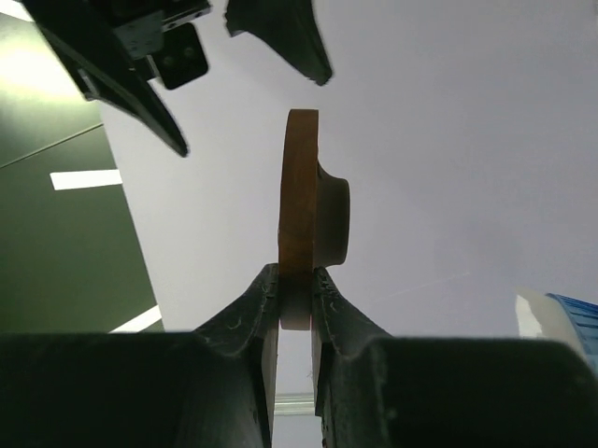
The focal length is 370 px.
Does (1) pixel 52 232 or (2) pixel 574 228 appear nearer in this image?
(2) pixel 574 228

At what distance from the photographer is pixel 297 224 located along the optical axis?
0.123 m

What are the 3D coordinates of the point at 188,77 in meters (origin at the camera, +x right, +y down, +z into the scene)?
(-0.089, -0.120, 0.288)

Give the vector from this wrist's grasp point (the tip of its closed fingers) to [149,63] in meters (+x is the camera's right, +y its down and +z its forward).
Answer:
(-0.108, -0.139, 0.114)

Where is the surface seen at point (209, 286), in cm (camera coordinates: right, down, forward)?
(-19.7, 12.8, 79.3)

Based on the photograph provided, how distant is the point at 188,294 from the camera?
0.814 m

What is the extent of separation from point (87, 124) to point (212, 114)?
27.63 inches

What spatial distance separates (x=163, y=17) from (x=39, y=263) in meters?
1.455

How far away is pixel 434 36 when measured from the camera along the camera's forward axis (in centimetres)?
57.6

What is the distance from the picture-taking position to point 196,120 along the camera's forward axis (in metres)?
0.717

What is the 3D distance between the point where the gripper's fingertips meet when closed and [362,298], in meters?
0.576

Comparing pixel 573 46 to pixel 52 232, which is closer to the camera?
pixel 573 46

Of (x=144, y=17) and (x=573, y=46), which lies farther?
(x=573, y=46)

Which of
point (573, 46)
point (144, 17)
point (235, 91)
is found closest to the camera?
point (144, 17)

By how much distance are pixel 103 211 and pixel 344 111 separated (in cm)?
95.3

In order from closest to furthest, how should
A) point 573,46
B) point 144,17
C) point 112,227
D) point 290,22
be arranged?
point 290,22 → point 144,17 → point 573,46 → point 112,227

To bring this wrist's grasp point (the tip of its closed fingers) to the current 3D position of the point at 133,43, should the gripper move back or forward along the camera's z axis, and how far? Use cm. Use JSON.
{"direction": "forward", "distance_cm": 7.2}

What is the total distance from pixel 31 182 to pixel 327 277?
1.499 m

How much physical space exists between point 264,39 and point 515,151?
52.1 centimetres

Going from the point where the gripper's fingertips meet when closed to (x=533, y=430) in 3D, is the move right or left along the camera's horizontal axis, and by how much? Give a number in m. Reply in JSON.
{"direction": "right", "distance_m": 0.021}

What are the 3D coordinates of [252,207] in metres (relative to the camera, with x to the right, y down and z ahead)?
(-0.094, -0.039, 0.722)

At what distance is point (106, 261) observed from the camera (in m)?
1.258

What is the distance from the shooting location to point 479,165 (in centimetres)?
59.5

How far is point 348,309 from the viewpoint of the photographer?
97 millimetres

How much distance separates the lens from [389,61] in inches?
23.67

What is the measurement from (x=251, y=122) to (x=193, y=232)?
0.264 meters

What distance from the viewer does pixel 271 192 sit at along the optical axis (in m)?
0.705
